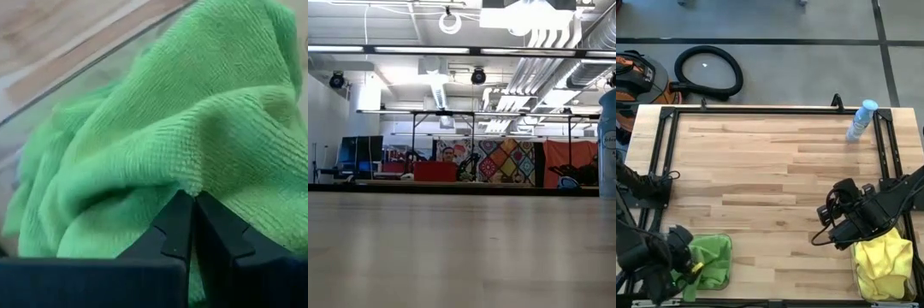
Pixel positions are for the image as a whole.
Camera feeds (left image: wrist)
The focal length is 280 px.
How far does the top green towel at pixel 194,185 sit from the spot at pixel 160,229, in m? I'd say 0.031 m.
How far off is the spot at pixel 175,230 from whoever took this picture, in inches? Depth: 2.8 in.
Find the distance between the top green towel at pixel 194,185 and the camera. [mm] The camera is 99 mm from the top green towel at pixel 194,185.
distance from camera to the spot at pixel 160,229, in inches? Maybe 2.8 in.
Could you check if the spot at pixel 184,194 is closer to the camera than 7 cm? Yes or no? No
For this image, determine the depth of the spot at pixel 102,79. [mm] It's 239 mm away.
